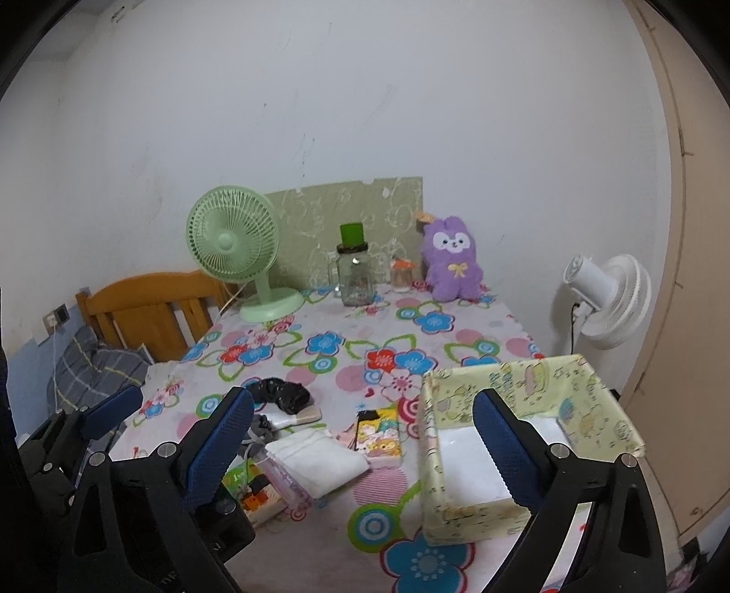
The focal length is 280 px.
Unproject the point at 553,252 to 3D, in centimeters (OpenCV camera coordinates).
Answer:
(57.5, -18.1, 69.6)

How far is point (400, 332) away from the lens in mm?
530

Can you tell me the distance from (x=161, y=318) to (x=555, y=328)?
138.7cm

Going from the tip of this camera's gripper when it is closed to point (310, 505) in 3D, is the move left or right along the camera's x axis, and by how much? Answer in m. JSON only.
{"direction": "left", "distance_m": 0.056}

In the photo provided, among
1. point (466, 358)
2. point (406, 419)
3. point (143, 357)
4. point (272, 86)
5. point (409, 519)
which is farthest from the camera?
point (143, 357)

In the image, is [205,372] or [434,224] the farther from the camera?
[434,224]

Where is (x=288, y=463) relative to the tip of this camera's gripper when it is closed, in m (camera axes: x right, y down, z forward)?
(-0.072, 0.107, 0.103)

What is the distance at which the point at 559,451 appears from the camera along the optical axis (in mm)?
62

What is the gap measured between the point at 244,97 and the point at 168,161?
0.31m

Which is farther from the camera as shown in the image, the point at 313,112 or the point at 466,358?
the point at 313,112

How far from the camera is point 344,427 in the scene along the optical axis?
0.34 meters

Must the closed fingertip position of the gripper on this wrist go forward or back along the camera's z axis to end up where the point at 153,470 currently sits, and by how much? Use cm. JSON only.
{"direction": "back", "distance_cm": 7.6}

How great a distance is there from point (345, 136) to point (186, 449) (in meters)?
0.72

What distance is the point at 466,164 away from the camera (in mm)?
615

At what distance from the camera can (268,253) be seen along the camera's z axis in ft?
1.80

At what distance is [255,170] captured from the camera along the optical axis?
0.64 metres

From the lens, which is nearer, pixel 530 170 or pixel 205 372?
pixel 205 372

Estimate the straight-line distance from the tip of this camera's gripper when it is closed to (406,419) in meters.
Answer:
0.24

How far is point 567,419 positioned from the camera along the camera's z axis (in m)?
0.25

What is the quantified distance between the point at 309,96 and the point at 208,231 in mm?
427

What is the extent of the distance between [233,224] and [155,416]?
38.4 cm

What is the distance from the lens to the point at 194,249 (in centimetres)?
52.6

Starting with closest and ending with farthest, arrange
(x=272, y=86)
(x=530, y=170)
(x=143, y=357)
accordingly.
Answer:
(x=272, y=86) → (x=530, y=170) → (x=143, y=357)

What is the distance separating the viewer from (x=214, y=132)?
58.5 cm

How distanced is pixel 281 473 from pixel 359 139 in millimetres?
700

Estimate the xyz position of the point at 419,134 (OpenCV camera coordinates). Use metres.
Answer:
(0.142, -0.444, 0.591)

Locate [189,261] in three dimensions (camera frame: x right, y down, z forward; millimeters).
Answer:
(-550, -163, 757)
